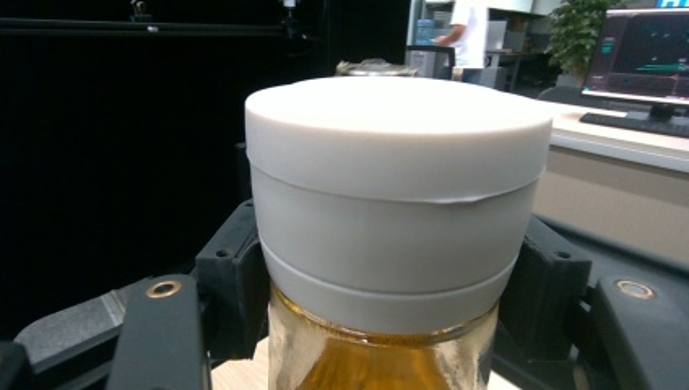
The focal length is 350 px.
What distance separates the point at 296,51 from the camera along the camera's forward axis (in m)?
1.528

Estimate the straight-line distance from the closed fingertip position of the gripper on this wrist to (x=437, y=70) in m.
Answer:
2.551

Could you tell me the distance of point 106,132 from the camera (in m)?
1.143

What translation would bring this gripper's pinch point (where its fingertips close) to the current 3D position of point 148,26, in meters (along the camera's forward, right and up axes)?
(1.009, -0.632, 0.545)

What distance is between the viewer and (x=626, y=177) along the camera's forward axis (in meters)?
1.283

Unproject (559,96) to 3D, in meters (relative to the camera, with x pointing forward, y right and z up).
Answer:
(1.922, 1.183, 0.540)

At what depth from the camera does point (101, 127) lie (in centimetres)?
113.0

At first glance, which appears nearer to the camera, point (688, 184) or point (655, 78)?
point (688, 184)

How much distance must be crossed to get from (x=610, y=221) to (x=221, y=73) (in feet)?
5.247

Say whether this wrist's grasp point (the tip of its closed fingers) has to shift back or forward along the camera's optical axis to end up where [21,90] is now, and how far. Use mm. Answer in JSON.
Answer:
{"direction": "forward", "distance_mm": 864}

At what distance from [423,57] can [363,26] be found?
1.738m

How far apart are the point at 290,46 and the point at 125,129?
72.7cm

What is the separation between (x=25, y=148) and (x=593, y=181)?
1.930 meters

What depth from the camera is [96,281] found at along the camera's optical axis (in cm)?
125.4

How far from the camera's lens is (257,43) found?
1407 millimetres

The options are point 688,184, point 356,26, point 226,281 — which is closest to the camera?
point 226,281

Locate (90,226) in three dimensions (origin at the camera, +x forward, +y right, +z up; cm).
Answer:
(118.4, -85.5, -10.6)

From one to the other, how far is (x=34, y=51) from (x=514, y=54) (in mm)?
5324

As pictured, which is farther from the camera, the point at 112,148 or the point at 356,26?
the point at 112,148

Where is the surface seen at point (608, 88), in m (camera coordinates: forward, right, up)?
(1.610, 1.216, 0.490)

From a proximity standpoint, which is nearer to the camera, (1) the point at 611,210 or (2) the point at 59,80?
(2) the point at 59,80

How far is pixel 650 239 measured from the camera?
1278 millimetres

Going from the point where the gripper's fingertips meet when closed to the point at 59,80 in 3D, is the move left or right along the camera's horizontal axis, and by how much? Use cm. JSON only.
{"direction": "left", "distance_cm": 83.9}

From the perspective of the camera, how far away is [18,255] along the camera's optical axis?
1.073 metres

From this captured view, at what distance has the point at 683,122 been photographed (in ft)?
4.570

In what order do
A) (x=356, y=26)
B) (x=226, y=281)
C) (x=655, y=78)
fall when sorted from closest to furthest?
(x=226, y=281) < (x=356, y=26) < (x=655, y=78)

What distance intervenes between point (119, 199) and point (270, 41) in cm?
83.2
